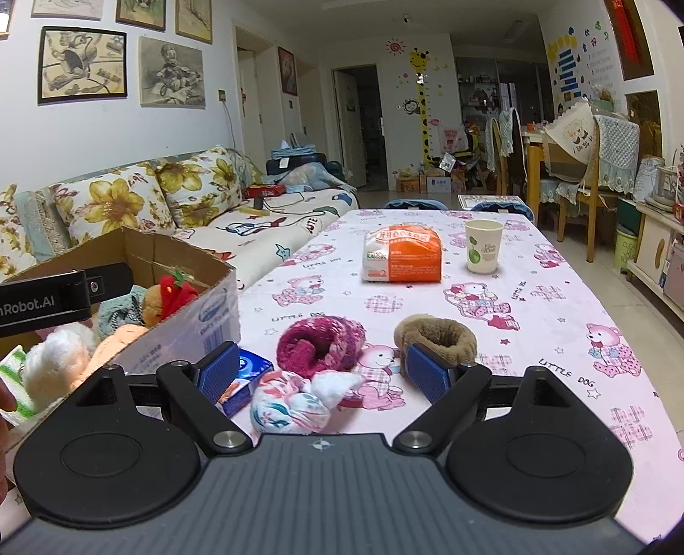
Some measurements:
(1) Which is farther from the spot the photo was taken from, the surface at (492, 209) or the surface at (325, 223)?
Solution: The surface at (325, 223)
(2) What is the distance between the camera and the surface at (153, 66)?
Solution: About 1.287 metres
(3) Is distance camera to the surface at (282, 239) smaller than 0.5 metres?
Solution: No
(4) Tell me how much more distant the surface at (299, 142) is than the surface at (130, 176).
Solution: About 2.235 metres
